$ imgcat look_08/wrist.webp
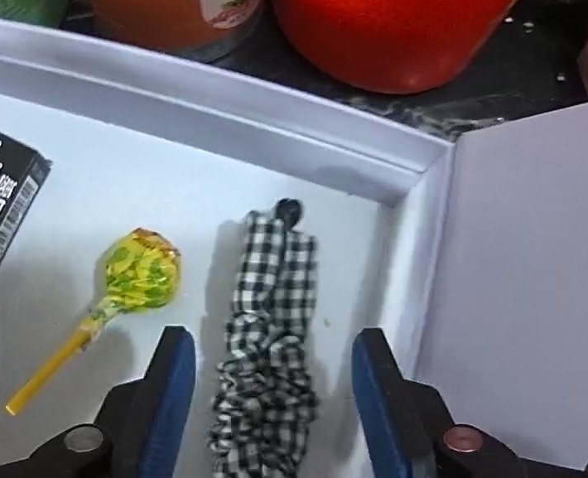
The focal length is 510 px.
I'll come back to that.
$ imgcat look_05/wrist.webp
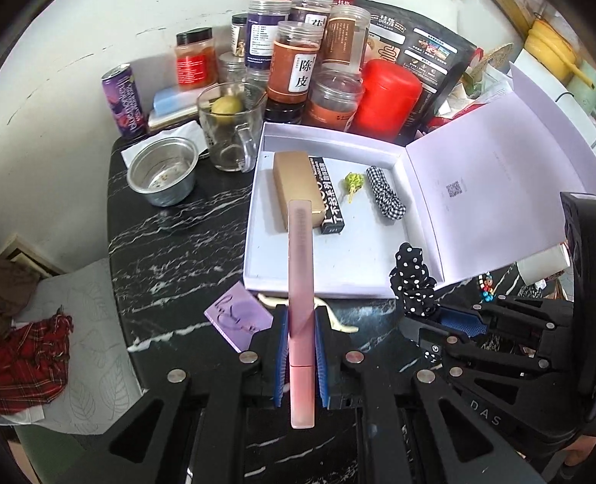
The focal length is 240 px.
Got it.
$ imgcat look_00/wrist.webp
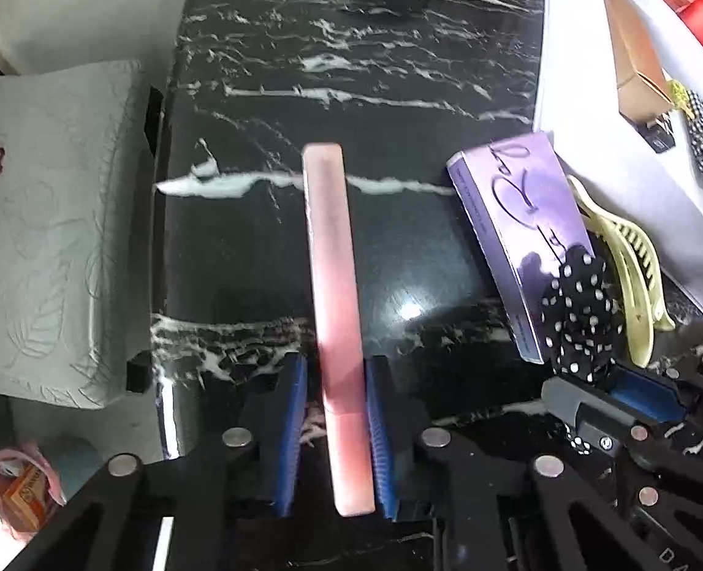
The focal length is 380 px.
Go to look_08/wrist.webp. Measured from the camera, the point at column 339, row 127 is 16 cm away.
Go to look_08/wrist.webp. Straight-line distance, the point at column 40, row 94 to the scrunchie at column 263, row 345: 13 cm.
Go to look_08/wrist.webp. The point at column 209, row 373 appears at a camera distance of 18 cm.
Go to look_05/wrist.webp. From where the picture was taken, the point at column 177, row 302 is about 23 cm away.
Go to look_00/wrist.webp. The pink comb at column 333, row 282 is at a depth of 12 cm.
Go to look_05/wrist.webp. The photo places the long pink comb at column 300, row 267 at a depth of 12 cm.
